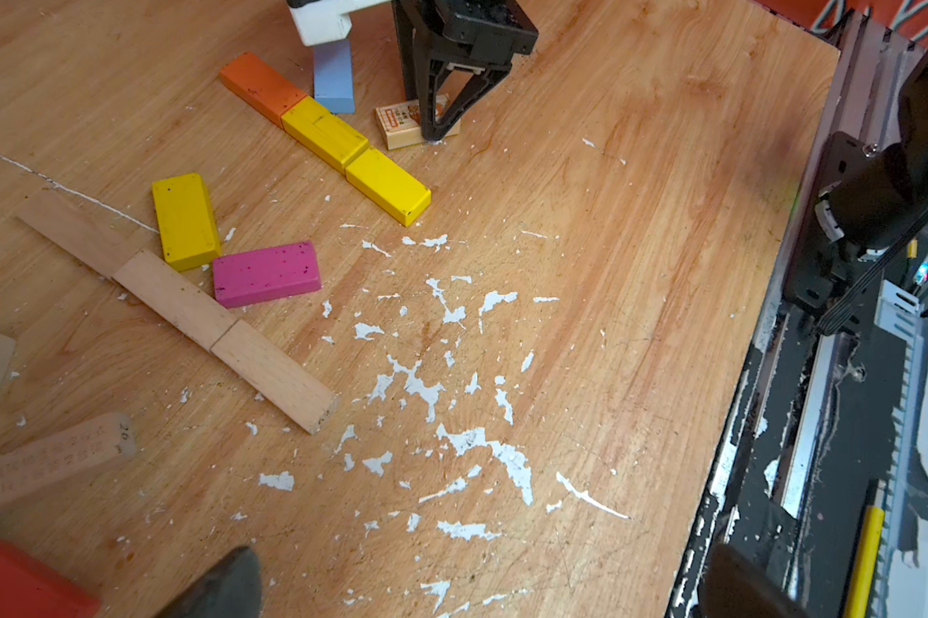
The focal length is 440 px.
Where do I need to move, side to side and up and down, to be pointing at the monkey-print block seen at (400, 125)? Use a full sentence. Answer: The planar move that aligns the end effector with the monkey-print block seen at (400, 125) is 6.3 centimetres to the left and 6.1 centimetres up.
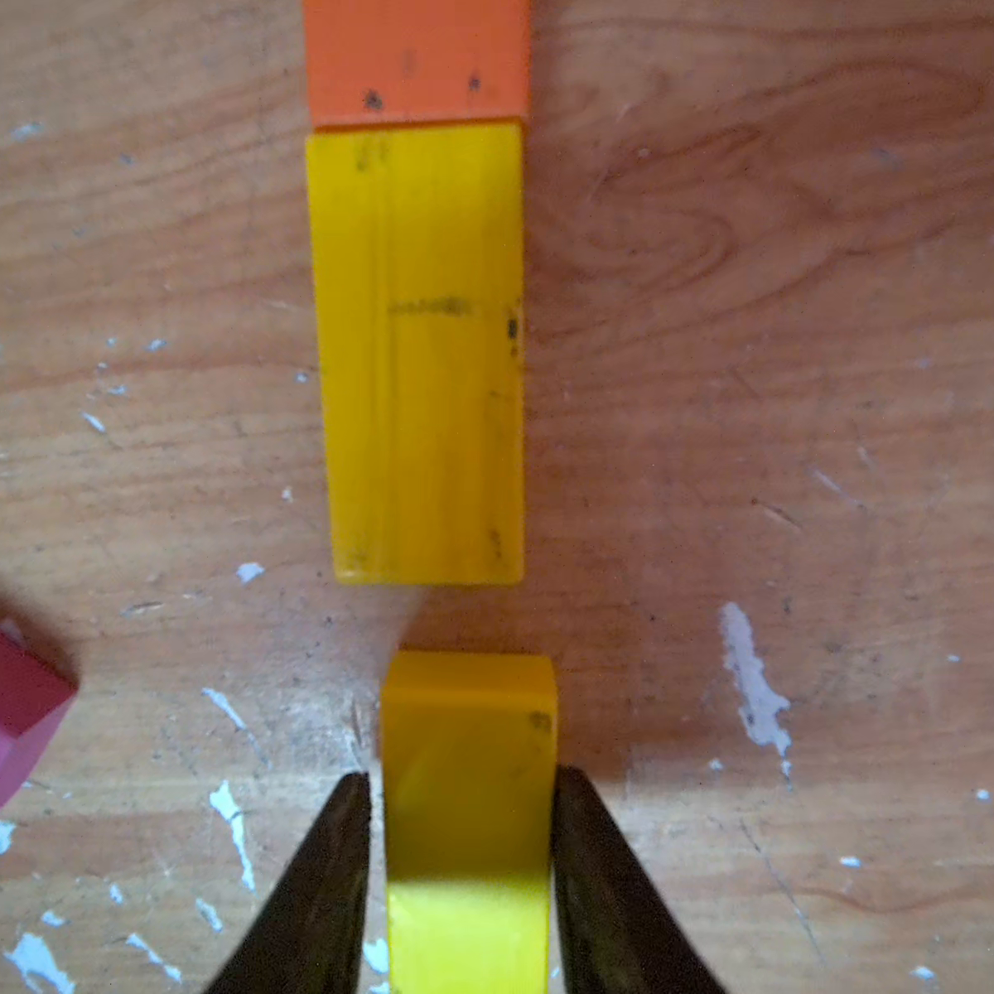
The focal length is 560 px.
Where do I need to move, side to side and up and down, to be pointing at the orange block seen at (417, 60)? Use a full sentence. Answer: The planar move that aligns the end effector with the orange block seen at (417, 60) is 0.7 centimetres to the left and 10.1 centimetres up.
